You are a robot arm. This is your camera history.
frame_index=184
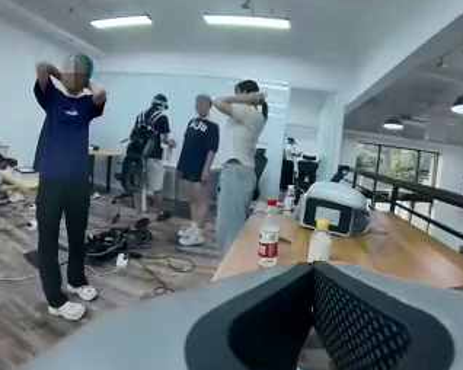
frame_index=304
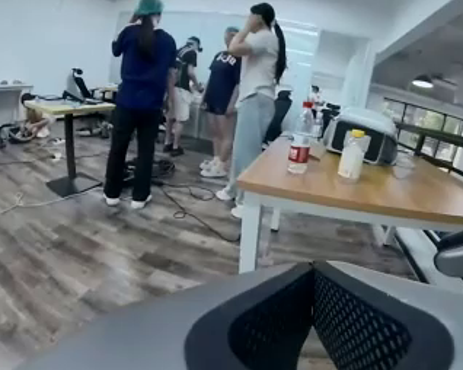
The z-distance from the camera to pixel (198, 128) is 4.31 m.
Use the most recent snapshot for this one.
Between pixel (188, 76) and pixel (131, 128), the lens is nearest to pixel (131, 128).
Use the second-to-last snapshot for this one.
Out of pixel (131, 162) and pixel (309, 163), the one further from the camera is pixel (309, 163).
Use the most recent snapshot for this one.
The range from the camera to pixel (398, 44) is 2.03 m.
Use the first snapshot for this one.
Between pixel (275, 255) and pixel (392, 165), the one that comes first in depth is pixel (275, 255).
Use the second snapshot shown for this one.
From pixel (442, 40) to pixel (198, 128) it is 5.96 m.
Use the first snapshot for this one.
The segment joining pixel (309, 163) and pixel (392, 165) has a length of 2.85 m.
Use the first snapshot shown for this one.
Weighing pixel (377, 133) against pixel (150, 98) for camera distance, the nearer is pixel (150, 98).
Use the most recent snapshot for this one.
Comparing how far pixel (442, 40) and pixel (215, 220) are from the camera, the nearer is pixel (215, 220).
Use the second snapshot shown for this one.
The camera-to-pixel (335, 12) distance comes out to 2.71 m.
